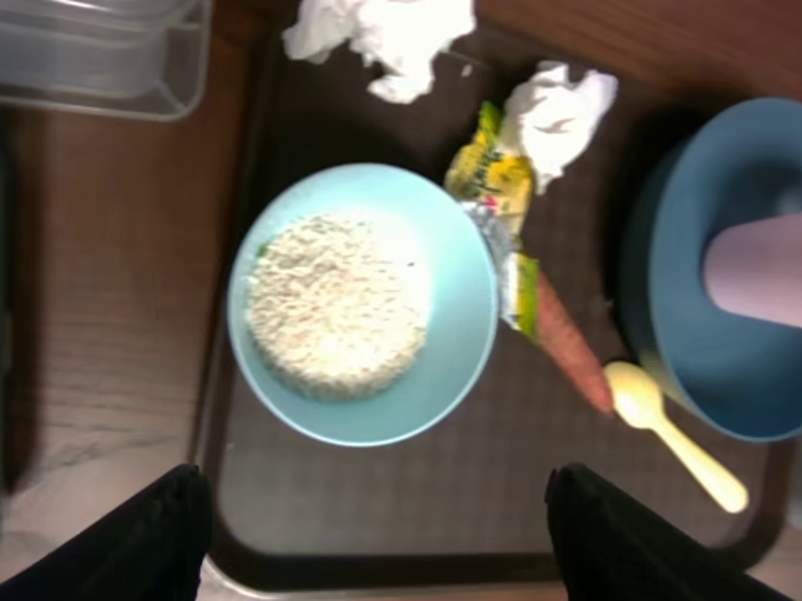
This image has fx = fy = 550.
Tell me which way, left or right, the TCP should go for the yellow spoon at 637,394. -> right
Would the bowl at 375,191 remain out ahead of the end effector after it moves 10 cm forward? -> yes
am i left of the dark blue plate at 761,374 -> yes
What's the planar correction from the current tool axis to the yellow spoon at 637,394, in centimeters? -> 15.8 cm right; 12.2 cm down
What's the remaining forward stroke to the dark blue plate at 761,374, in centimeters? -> 23.2 cm
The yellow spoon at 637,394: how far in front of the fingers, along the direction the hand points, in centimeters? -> 19.8 cm
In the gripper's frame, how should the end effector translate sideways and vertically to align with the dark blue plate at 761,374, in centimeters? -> 25.8 cm right; 13.0 cm down
